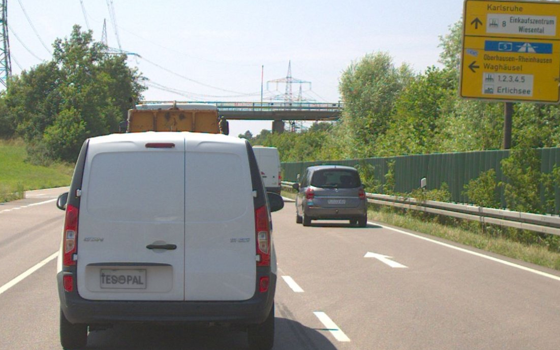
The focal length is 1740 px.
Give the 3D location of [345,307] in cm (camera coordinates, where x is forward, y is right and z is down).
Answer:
(1893, 71, 142)

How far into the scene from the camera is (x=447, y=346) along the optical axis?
15.0 m

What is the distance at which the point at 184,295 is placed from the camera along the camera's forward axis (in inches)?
526

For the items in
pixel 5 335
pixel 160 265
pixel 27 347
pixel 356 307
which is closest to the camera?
pixel 160 265

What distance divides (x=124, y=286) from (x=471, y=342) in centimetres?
356

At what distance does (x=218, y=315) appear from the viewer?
13326 mm

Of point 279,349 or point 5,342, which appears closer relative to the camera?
point 279,349

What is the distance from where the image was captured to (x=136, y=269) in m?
13.4

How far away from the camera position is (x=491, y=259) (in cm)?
2938

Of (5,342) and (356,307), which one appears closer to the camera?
(5,342)

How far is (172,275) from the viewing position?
1334 cm

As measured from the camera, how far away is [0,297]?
1965 centimetres

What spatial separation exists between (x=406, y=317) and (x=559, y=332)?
183 cm

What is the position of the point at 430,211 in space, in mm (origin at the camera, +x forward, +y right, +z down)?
(48032, 4136, 995)

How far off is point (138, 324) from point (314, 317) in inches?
174

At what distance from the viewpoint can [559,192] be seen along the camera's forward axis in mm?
32148

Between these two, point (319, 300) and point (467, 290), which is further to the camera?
point (467, 290)

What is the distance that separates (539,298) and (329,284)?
9.45 feet

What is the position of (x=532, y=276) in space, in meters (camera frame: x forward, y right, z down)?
(24.90, 3.58, 1.43)

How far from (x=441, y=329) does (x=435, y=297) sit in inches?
166

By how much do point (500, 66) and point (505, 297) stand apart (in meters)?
23.1

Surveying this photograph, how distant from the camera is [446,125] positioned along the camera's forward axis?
6335cm

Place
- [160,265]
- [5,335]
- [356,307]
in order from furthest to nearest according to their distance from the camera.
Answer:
[356,307] → [5,335] → [160,265]
